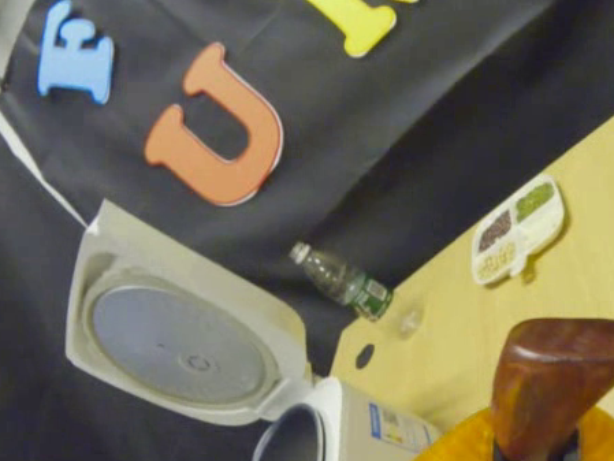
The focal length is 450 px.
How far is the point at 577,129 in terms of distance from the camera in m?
0.626

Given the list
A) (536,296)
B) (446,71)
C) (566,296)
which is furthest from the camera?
(446,71)

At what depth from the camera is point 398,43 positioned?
68.7 centimetres

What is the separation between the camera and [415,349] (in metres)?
0.613

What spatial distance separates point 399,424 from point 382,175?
0.575m

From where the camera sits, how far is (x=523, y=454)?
89 mm

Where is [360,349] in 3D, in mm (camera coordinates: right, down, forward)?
(89, 251, 807)

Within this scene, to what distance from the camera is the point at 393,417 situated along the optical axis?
0.315m

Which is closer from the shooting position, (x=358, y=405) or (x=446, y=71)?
(x=358, y=405)

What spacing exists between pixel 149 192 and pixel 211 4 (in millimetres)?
464

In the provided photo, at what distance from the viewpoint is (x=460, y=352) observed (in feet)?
1.641

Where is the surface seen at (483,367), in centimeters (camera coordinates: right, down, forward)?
(18.5, 17.5, 44.0)

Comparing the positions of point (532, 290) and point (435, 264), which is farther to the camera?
point (435, 264)

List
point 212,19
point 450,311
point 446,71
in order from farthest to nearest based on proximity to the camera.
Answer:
point 212,19 → point 446,71 → point 450,311

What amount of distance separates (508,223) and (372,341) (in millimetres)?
359

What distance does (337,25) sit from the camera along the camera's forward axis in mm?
714

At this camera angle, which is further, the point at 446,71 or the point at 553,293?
the point at 446,71

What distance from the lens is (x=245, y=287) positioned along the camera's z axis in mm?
359

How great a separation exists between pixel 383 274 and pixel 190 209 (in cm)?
46.6

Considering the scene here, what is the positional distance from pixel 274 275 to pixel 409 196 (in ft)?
1.232

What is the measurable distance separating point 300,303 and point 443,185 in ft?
1.462

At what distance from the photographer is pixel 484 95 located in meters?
0.665

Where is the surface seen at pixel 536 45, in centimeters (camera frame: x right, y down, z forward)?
(34.0, -35.0, 58.9)
